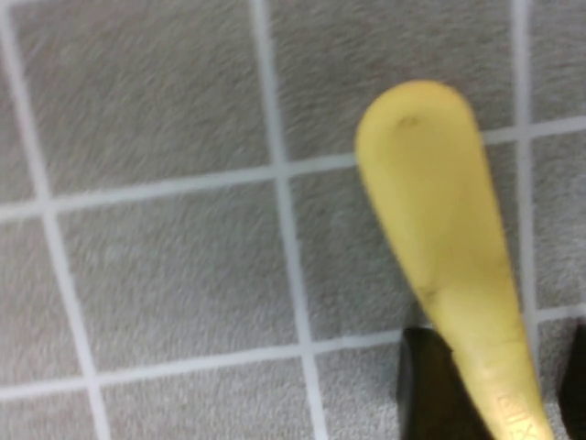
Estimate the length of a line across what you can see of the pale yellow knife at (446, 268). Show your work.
Physical size ≈ 2.1 cm
Opposite edges: (407, 279), (508, 253)
Size in pixels = √((508 - 407)² + (279 - 253)²) = 104 px
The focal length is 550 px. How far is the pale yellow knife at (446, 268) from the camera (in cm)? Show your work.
Depth = focal length · physical size / size in pixels = 550 · 2.1 / 104 = 11.1 cm
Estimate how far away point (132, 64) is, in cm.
11.8
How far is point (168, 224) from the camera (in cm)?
12.5
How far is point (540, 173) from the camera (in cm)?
12.3
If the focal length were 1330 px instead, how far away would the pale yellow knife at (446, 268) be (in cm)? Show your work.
Depth = focal length · physical size / size in pixels = 1330 · 2.1 / 104 = 26.9 cm
